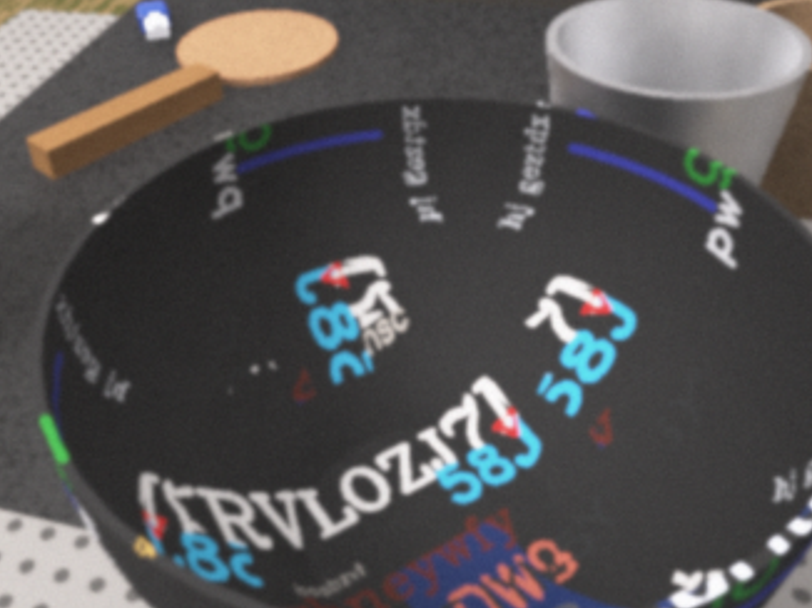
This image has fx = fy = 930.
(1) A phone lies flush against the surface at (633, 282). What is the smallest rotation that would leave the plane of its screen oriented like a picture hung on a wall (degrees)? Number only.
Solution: 27
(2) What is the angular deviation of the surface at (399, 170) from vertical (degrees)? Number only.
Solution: 12
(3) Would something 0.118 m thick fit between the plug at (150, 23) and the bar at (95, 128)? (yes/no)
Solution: no
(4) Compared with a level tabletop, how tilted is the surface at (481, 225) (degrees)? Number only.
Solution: 64
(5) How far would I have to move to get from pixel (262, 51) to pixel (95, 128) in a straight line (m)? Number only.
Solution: 0.115
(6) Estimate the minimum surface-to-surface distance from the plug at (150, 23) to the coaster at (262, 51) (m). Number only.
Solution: 0.010
